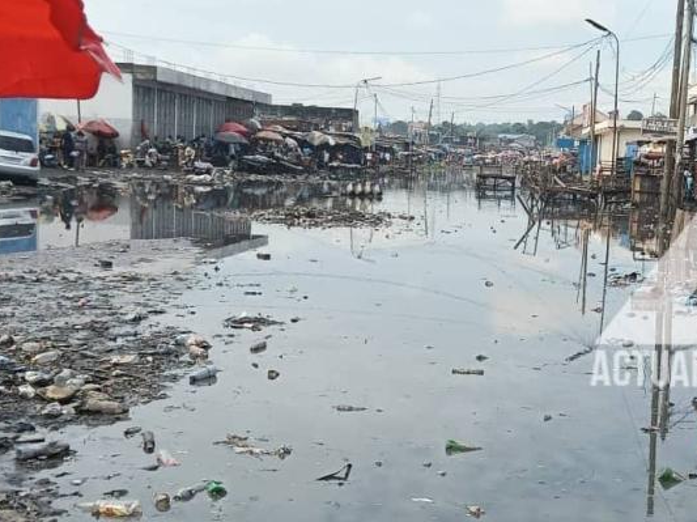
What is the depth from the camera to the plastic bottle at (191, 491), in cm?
473.4
